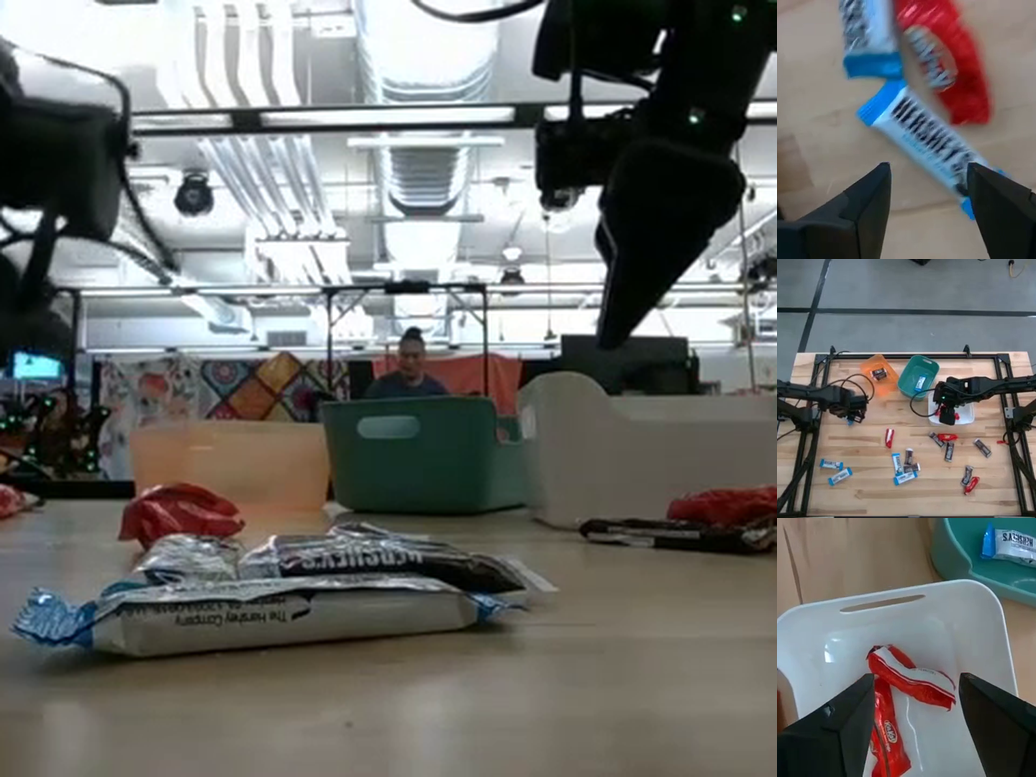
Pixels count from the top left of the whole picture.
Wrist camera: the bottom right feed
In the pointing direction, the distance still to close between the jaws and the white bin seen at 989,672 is 5.3 centimeters.
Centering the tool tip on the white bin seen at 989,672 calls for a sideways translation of 5.2 centimeters right.
